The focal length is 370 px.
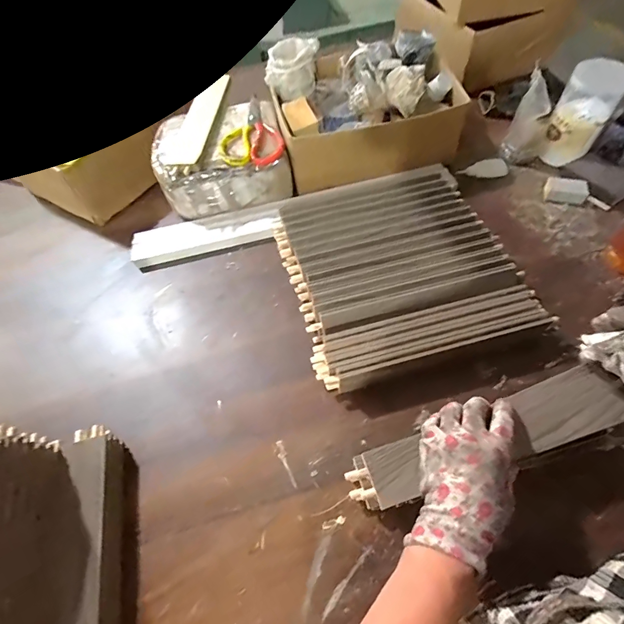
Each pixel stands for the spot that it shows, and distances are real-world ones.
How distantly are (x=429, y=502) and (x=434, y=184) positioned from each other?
493 millimetres

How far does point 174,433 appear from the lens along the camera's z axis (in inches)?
19.20

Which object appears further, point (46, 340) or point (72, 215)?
point (72, 215)

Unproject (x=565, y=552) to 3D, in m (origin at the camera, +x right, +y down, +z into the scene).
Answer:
(0.270, 0.256, 0.399)

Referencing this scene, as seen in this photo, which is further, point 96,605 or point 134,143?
point 134,143

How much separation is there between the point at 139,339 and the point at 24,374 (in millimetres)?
170

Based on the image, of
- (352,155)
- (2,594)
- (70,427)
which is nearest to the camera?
(2,594)

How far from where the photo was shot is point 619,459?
435 millimetres

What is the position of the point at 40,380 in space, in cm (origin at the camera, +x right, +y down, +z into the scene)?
(-39.0, 9.8, 53.7)

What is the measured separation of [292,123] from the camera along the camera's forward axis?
0.637 meters

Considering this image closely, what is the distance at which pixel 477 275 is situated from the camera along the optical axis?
21.01 inches

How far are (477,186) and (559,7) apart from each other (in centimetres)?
34.3

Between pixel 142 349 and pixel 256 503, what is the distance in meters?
0.273

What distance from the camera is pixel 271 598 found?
15.45 inches

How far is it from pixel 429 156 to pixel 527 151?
0.604 ft

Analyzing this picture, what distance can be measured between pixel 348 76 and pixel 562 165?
0.431 metres

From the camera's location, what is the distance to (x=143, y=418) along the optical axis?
49.9 cm

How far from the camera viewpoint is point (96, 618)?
14.39 inches

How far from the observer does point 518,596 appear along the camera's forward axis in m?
0.328

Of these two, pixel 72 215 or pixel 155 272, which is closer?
pixel 155 272

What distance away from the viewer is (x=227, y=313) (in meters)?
0.591

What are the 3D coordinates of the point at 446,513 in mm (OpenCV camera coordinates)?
(115, 173, 321)

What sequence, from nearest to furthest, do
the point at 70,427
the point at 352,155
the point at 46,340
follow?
the point at 70,427 < the point at 46,340 < the point at 352,155
